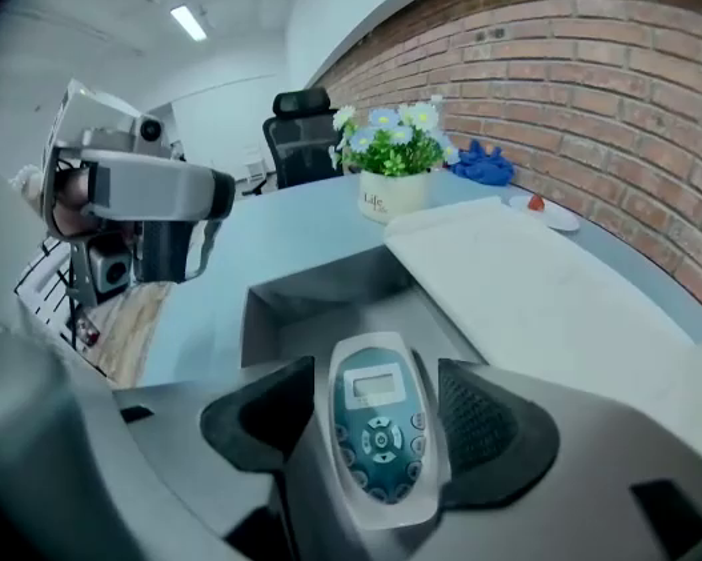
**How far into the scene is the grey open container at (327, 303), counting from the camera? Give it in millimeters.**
About 181 mm.

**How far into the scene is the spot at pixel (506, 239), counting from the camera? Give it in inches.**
Close to 5 in.

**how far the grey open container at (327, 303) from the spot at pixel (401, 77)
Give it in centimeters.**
It's about 108 cm.

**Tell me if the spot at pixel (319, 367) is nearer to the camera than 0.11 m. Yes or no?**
no

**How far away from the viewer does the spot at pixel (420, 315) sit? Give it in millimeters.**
Around 170 mm.

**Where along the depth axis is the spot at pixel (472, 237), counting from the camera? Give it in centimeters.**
14 cm.

